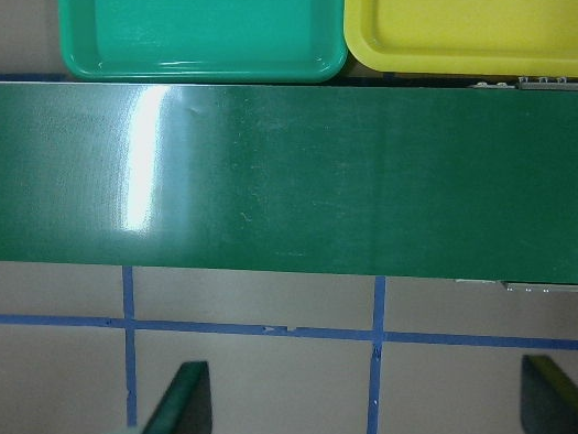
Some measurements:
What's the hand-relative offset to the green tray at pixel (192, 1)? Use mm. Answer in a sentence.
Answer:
132mm left, 189mm up and 322mm forward to get there.
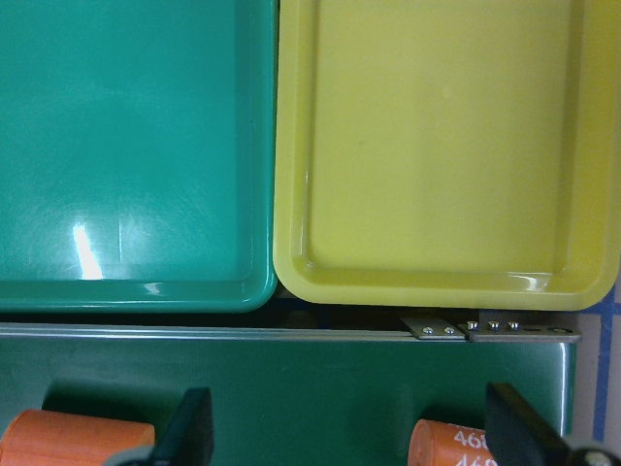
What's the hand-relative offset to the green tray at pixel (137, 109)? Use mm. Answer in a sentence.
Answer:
149mm left, 132mm up and 206mm forward to get there.
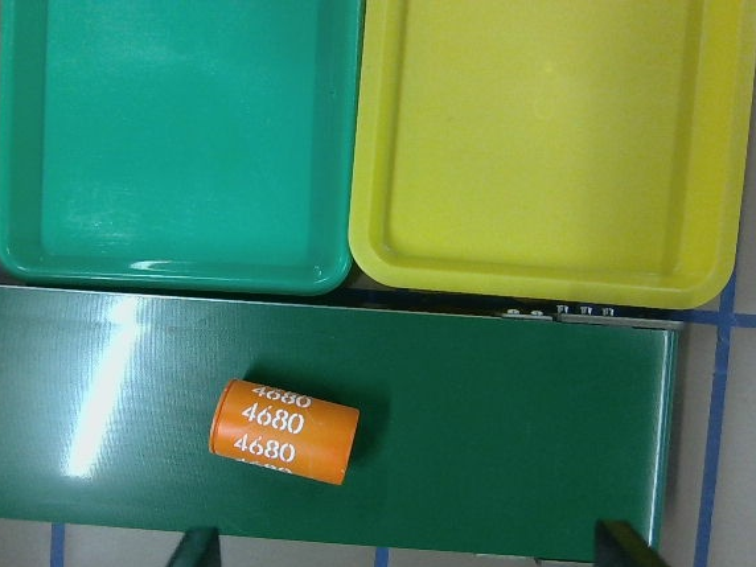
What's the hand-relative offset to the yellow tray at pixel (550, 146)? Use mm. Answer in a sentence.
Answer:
125mm right, 149mm up and 301mm forward to get there.
